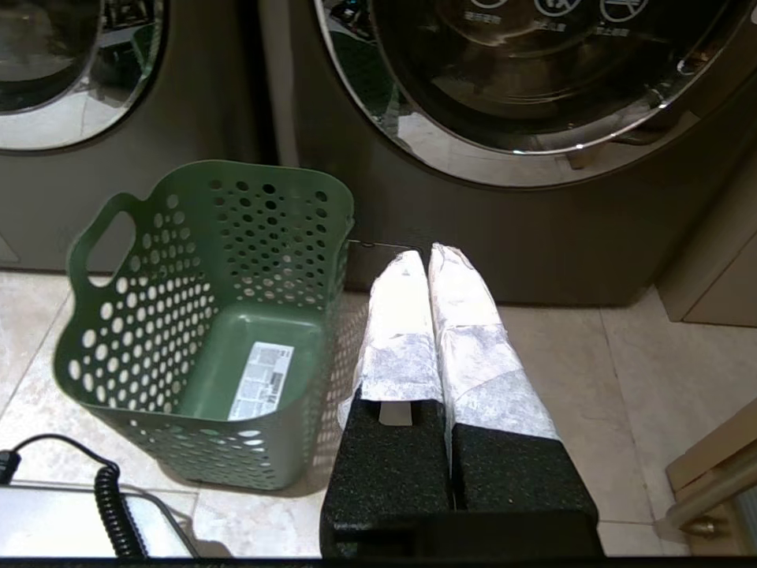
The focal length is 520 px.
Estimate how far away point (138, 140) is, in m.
0.741
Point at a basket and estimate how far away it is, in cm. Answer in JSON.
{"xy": [195, 348], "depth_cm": 82.9}
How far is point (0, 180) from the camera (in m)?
0.785
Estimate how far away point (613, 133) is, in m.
0.654
